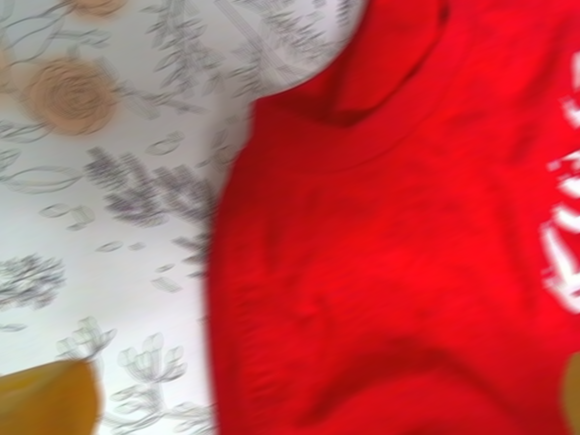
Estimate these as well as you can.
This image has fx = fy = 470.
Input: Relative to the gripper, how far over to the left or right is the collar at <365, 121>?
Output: right by 16 mm
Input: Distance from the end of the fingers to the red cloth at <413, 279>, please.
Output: 119 mm
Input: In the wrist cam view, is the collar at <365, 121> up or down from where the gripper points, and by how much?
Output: up by 19 mm
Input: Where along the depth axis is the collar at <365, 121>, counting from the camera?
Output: 193 mm
